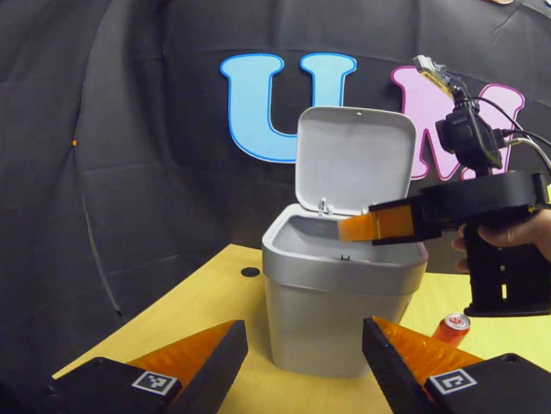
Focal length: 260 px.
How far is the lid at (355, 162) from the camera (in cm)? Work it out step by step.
Real span: about 19.2 cm
Opposite edges: (297, 158), (411, 166)
Span in the image = sqrt((411 - 297)^2 + (166 - 158)^2) = 114 px
Distance from the camera = focal length * real span / span in the image = 260 * 19.2 / 114 = 43.8 cm
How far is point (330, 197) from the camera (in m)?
0.453
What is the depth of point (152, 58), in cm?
54.3
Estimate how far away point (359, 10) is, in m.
0.456
